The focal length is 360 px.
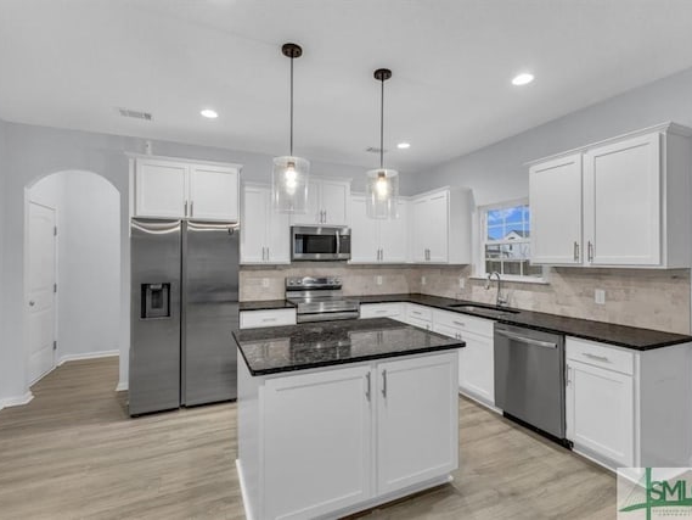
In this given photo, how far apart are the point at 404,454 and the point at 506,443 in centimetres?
120

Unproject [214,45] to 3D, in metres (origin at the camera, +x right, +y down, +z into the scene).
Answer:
(-0.82, -1.34, 2.24)

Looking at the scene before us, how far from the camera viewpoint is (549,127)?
11.2 ft

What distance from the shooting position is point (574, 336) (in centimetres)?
255

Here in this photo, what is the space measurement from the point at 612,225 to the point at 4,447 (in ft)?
16.0

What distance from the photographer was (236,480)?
2.38 m

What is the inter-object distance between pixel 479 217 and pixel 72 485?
4427 mm

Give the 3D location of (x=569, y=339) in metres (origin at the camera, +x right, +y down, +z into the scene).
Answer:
(1.66, 0.58, 2.60)

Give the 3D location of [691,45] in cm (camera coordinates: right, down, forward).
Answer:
(216, -134, 218)

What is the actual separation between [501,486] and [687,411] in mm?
1430

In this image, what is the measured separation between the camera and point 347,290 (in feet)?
16.3

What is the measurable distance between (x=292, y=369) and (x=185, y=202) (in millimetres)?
2544

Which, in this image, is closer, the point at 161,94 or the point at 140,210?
the point at 161,94

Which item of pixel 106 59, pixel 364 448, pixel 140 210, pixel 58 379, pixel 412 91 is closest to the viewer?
pixel 364 448

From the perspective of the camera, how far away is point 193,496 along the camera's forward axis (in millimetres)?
2224

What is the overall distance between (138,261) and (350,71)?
8.37ft

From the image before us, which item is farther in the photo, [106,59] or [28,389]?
[28,389]

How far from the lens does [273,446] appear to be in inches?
69.1

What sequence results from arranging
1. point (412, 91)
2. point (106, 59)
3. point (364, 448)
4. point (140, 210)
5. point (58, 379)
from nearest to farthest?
point (364, 448)
point (106, 59)
point (412, 91)
point (140, 210)
point (58, 379)

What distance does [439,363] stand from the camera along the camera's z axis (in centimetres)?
215

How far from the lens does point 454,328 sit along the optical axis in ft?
12.5

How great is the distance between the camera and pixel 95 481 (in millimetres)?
2381
